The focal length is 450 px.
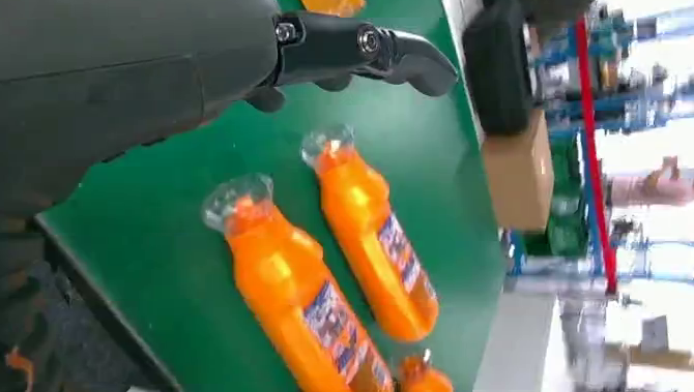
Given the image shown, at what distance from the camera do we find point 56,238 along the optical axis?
0.27m

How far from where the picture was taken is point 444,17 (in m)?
0.89

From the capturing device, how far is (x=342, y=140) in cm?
45.7

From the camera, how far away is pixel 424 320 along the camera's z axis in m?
0.54
